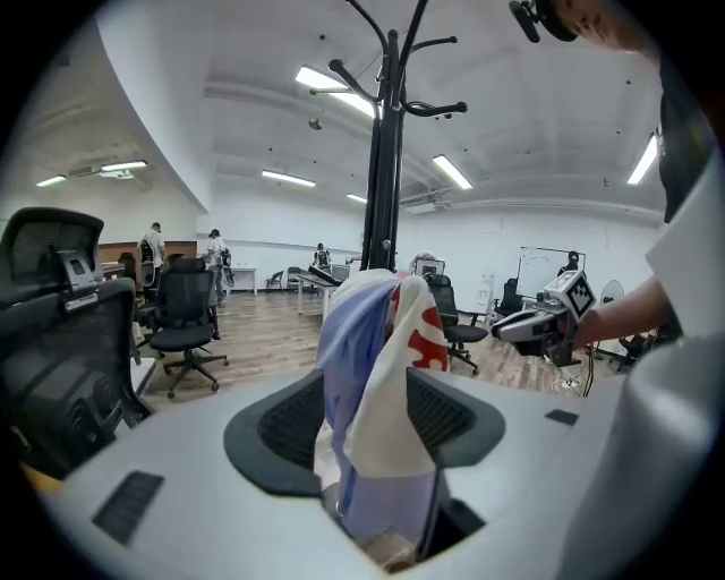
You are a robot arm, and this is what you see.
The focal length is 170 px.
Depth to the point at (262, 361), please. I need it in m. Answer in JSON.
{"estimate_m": 1.56}
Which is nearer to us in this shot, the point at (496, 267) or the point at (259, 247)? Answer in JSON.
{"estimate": "point at (496, 267)"}
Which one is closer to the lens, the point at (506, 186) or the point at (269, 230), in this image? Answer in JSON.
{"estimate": "point at (506, 186)"}
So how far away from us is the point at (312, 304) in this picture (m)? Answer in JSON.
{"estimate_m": 3.96}
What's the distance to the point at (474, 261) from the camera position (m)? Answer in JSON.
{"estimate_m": 3.82}
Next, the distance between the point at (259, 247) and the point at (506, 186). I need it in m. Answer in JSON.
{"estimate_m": 6.50}
